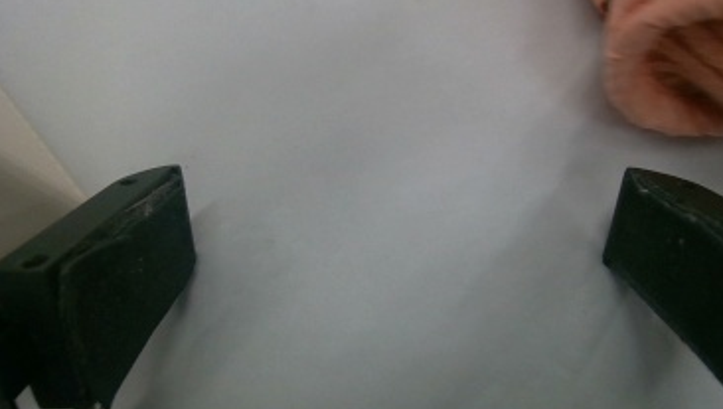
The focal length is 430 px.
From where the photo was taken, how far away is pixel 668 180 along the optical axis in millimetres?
77

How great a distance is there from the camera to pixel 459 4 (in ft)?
0.41

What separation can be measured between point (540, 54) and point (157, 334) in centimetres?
11.7

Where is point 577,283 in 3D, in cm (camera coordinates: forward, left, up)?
(8.6, -4.4, -1.6)

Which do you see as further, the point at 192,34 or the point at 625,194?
the point at 192,34

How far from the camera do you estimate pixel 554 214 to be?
0.10 metres

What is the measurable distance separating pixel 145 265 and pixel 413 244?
5.4 cm

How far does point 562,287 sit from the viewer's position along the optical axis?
0.09 meters

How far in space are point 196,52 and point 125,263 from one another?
73 millimetres

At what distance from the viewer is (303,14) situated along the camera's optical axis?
0.403ft

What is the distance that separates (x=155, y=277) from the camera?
7.5cm

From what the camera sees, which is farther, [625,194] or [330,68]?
[330,68]

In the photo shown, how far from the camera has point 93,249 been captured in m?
0.06

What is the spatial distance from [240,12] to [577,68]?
97mm

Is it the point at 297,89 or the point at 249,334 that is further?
the point at 297,89

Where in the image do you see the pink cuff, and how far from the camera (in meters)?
(690, 50), 0.095 meters

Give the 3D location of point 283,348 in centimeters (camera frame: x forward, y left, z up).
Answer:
(9.0, 1.6, -3.0)

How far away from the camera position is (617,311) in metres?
0.08
